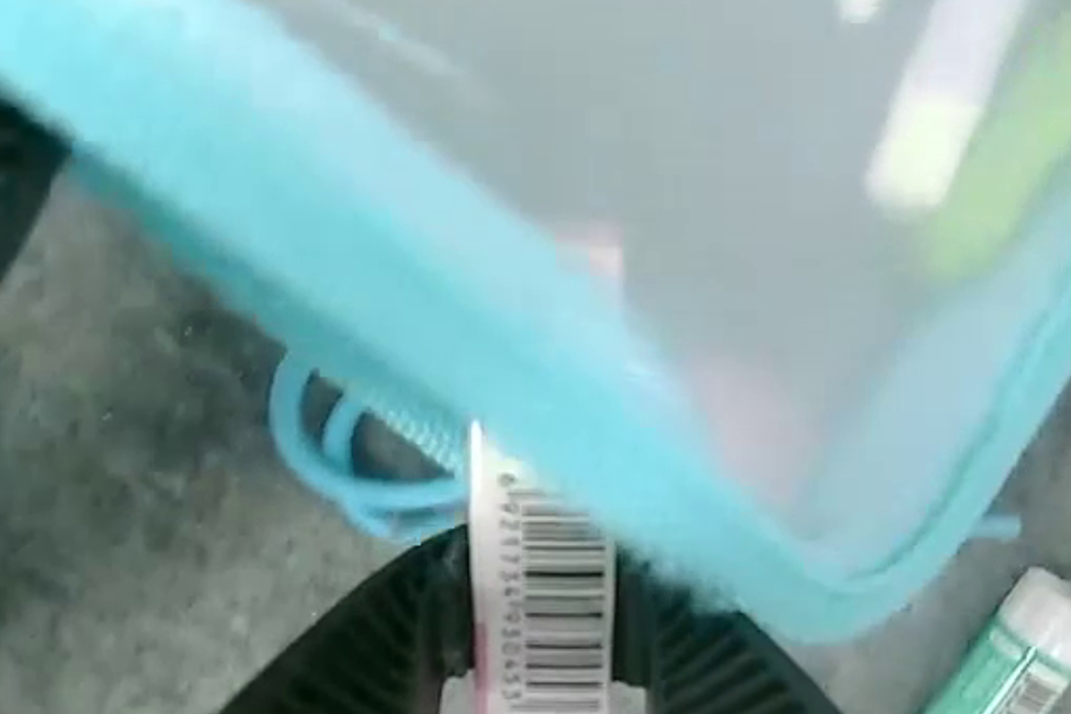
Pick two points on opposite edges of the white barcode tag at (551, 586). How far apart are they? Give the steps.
Actual size ≈ 1.8 cm
Endpoints: (472, 586), (615, 586)
Apparent size = 615 - 472 = 143 px
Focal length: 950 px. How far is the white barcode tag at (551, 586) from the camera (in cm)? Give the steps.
Depth = focal length * actual size / apparent size = 950 * 1.8 / 143 = 12.0 cm
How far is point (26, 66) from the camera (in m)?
0.081
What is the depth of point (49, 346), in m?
0.184
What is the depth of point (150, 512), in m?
0.195
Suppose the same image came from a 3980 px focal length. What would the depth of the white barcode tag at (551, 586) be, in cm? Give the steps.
Depth = focal length * actual size / apparent size = 3980 * 1.8 / 143 = 50.1 cm
